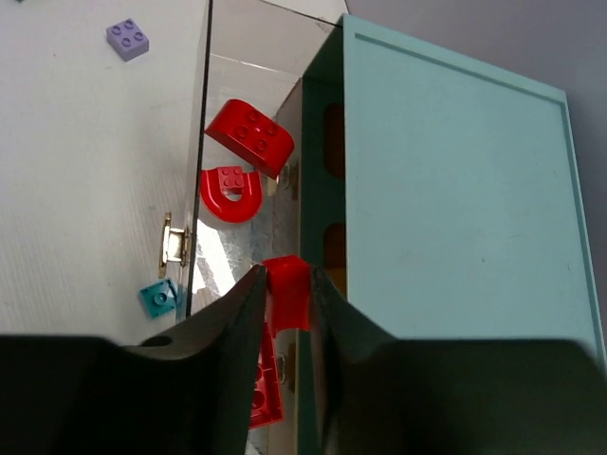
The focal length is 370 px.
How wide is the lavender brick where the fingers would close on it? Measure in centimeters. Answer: About 3.6 centimeters
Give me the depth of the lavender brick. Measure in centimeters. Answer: About 40.6 centimeters
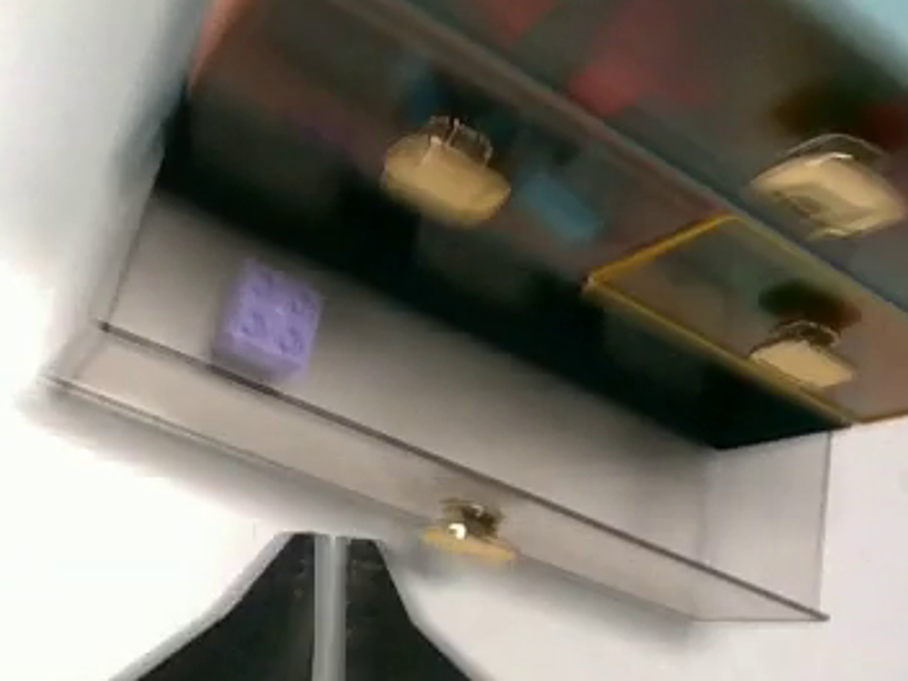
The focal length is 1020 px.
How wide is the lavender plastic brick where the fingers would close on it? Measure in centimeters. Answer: About 3.6 centimeters
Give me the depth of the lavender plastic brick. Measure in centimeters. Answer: About 39.5 centimeters
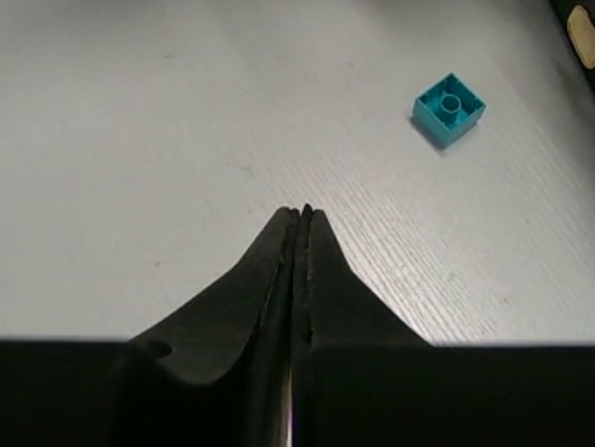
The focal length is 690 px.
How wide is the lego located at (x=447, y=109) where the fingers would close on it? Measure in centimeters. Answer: About 4.0 centimeters
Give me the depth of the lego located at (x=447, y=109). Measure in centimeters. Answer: About 44.0 centimeters
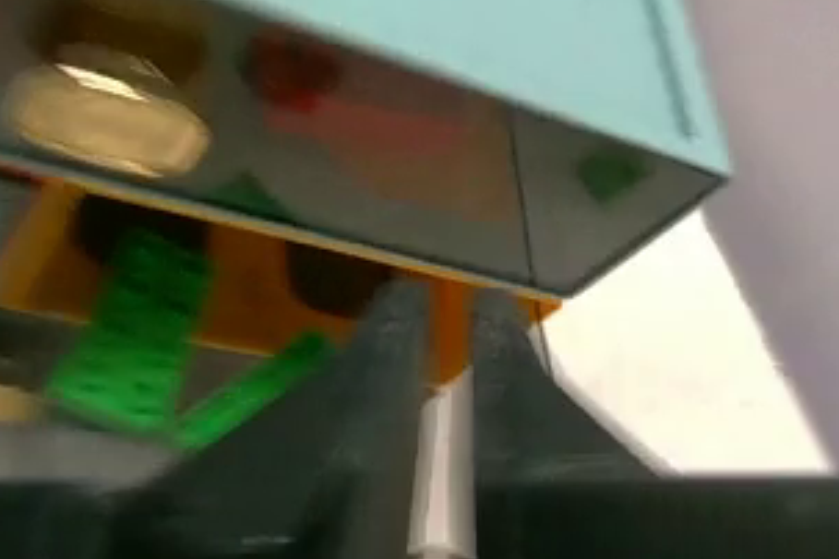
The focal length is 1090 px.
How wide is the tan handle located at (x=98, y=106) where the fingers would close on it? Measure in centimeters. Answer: About 2.8 centimeters
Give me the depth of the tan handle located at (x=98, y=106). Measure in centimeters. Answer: About 24.1 centimeters
